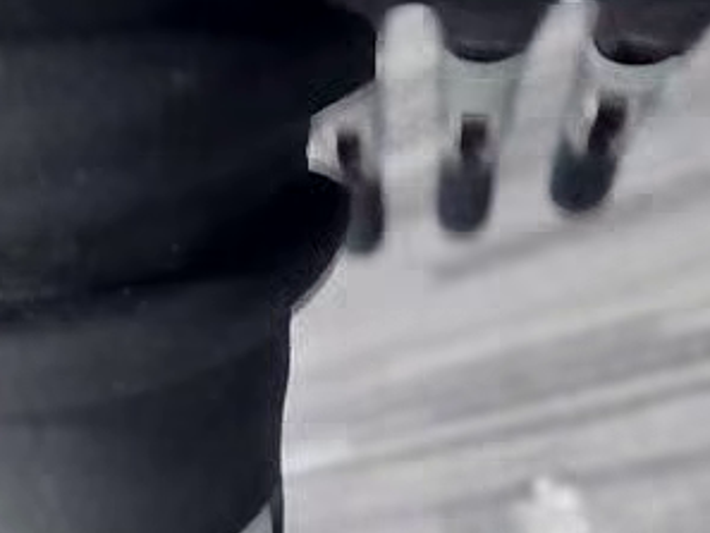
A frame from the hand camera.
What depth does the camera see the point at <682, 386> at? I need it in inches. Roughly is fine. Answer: It's roughly 19 inches from the lens.
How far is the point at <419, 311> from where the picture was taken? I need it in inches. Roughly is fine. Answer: Roughly 23 inches.
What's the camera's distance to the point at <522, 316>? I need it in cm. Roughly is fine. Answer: Estimated at 55 centimeters.
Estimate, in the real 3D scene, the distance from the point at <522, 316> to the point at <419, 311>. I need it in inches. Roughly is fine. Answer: roughly 3 inches
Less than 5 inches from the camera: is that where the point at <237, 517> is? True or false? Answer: true
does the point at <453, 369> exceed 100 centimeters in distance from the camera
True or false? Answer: false
